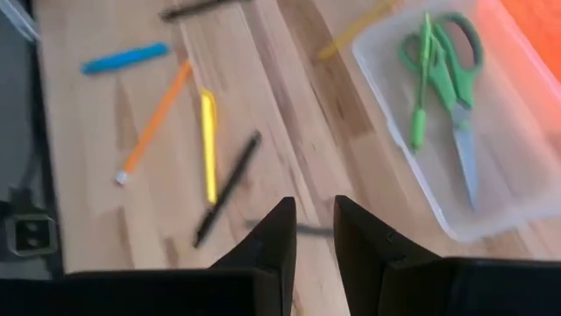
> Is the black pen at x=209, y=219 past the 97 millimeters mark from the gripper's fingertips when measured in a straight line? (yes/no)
Yes.
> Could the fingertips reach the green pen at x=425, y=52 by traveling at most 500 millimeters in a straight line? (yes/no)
Yes.
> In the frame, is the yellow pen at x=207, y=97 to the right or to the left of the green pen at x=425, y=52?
left
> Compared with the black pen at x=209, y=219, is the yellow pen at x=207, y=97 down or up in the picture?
up
